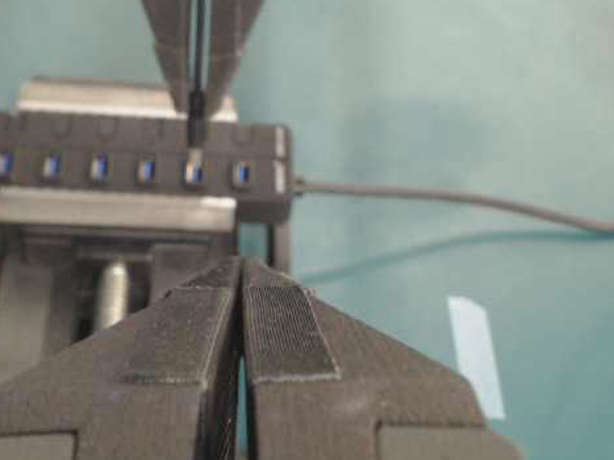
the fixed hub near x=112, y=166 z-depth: 36.2 cm
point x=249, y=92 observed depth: 46.9 cm
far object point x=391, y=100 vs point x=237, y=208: point x=391, y=100
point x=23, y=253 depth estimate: 35.8 cm
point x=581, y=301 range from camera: 42.2 cm
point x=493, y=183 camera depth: 45.7 cm
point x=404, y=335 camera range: 39.6 cm
